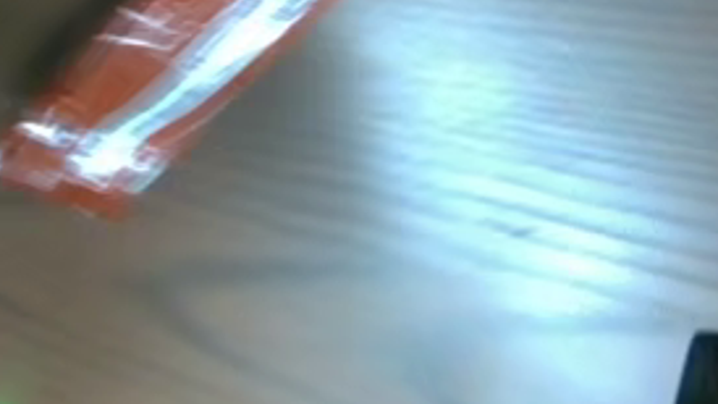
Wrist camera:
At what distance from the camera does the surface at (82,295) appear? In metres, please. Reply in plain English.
The surface at (82,295) appears at a camera distance of 0.334 m.
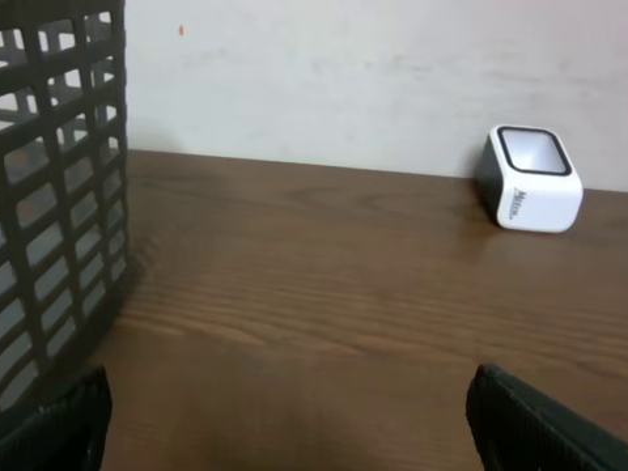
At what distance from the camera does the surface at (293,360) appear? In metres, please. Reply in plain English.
The surface at (293,360) appears at a camera distance of 0.311 m.
